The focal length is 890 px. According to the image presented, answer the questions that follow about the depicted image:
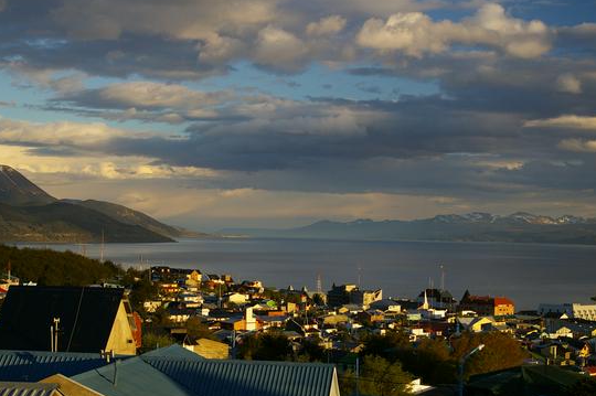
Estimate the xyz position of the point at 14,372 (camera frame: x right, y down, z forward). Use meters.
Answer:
(-5.91, 3.64, 18.68)

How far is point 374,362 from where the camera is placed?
3238cm

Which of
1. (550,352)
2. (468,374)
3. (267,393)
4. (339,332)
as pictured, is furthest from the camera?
(339,332)

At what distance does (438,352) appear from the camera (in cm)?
4361

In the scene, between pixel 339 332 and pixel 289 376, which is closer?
pixel 289 376

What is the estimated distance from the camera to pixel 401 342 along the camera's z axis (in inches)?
1998

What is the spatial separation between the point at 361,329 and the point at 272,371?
6088 centimetres

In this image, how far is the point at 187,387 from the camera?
61.5ft

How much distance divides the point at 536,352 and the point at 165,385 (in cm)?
4911

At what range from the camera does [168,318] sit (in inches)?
2863

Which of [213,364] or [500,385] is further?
[500,385]

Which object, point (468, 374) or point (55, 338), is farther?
point (468, 374)

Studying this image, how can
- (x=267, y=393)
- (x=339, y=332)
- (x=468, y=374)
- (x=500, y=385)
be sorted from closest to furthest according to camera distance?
(x=267, y=393) → (x=500, y=385) → (x=468, y=374) → (x=339, y=332)

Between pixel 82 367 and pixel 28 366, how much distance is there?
130 cm

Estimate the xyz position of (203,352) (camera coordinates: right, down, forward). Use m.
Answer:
(-4.75, 7.78, 44.93)

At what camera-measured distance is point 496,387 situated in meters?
26.5

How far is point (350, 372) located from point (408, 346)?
17.4 metres

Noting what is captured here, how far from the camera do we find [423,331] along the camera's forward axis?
75004 mm

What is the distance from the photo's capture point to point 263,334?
49988 mm

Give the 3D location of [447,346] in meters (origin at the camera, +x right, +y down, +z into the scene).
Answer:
(8.49, 8.47, 50.48)

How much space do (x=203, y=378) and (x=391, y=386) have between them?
534 inches

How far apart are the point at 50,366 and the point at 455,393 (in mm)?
13161

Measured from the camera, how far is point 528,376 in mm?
27117
